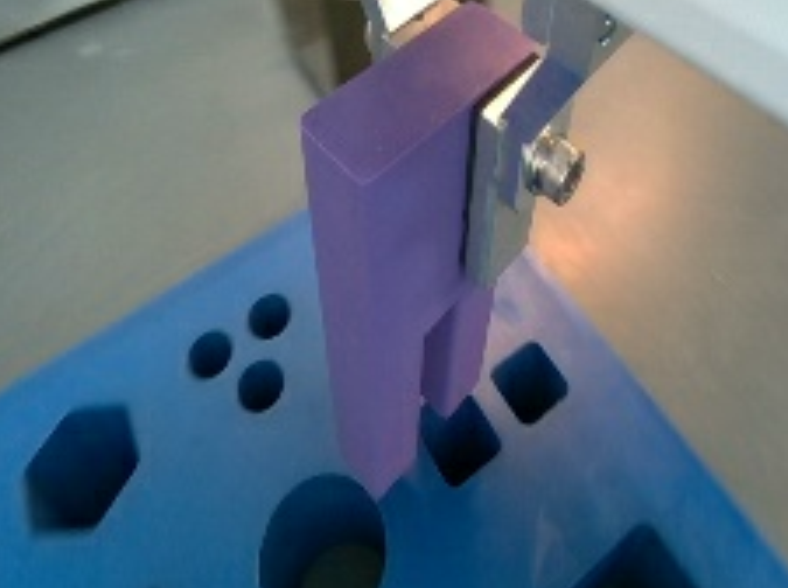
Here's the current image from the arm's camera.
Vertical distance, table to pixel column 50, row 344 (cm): 0.0
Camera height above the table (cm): 23.0
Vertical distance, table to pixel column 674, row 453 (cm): 5.1
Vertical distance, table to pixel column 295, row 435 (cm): 5.2
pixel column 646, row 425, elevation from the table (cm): 5.1
